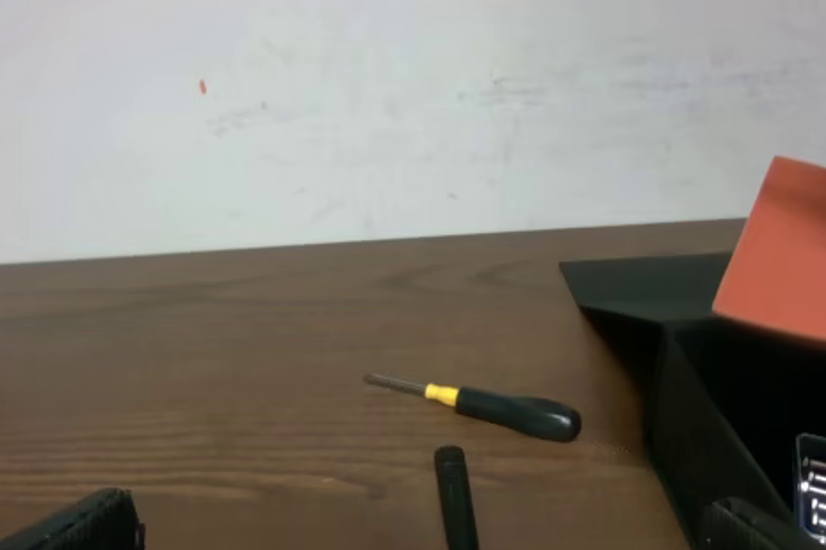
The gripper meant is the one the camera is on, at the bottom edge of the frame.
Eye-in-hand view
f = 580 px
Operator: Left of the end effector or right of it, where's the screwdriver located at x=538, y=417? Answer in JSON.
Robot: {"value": "right"}
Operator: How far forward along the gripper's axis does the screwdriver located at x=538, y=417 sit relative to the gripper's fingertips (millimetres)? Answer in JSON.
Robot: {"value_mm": 214}
